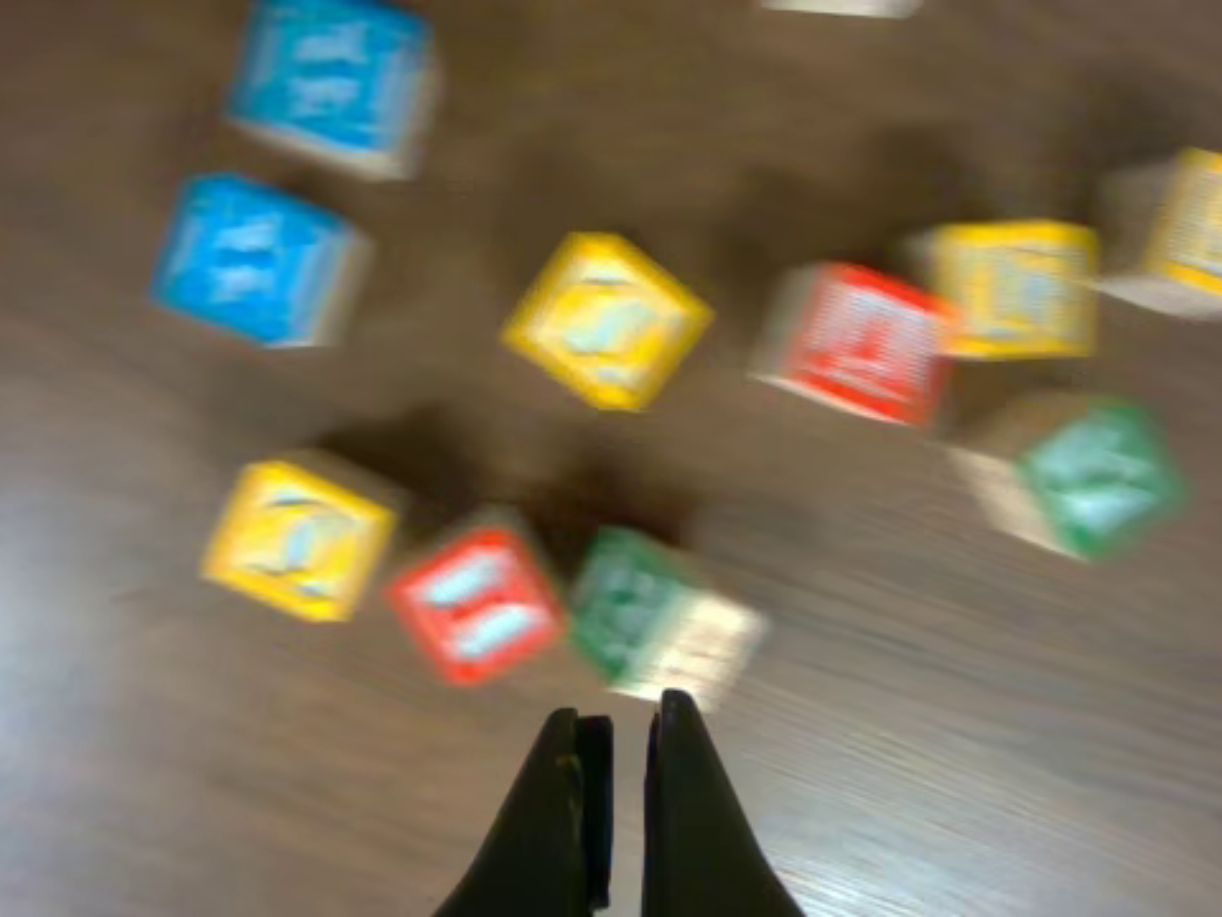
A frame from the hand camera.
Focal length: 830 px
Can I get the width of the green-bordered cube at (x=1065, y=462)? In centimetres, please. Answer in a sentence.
The width across the green-bordered cube at (x=1065, y=462) works out to 4cm.
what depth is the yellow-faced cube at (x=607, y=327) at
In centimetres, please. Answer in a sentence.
From the lens, the yellow-faced cube at (x=607, y=327) is about 19cm away.
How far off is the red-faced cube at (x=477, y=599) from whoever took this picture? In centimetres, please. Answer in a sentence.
From the viewpoint of this photo, the red-faced cube at (x=477, y=599) is 19cm away.
